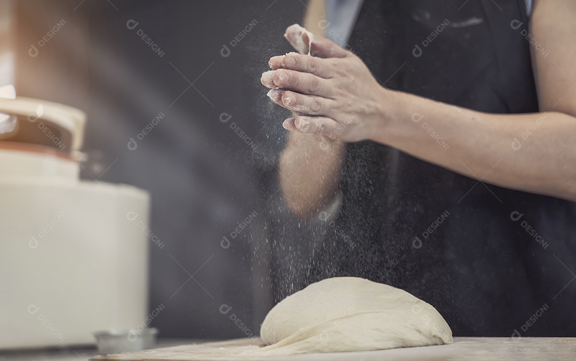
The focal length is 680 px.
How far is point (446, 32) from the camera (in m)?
1.206
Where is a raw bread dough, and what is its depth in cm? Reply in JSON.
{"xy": [351, 320], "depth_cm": 86.9}
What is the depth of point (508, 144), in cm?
104.1
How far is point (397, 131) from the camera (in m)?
1.047
